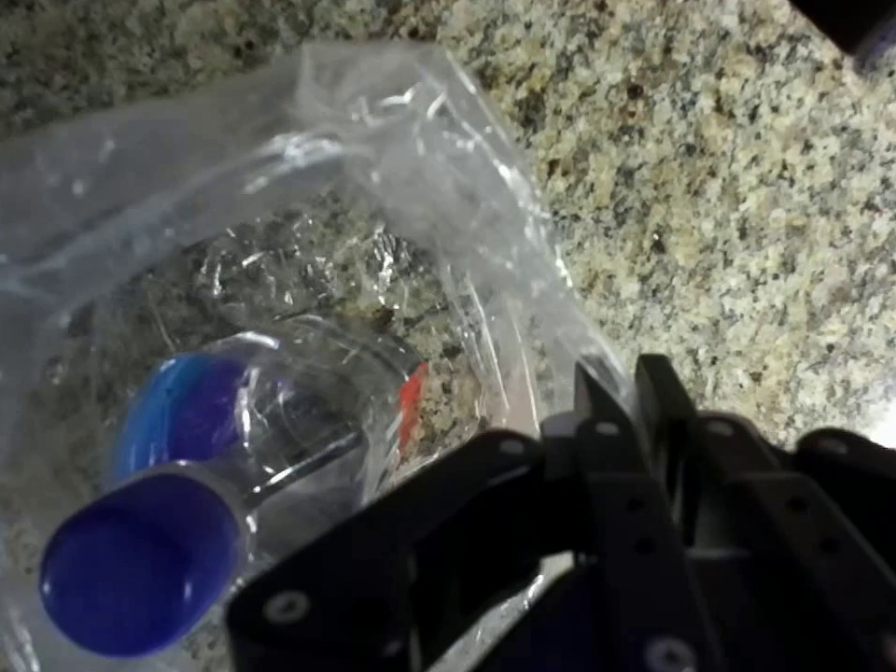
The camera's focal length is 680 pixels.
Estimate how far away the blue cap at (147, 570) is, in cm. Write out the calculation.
Physical size ≈ 3.0 cm
Endpoints: (84, 507), (198, 621)
Size in the image = √((198 − 84)² + (621 − 507)²) = 161 px
Distance = focal length × physical size / size in the image = 680 × 3.0 / 161 = 12.7 cm
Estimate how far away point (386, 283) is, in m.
0.29
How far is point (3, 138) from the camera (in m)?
0.29
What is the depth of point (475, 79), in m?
0.28
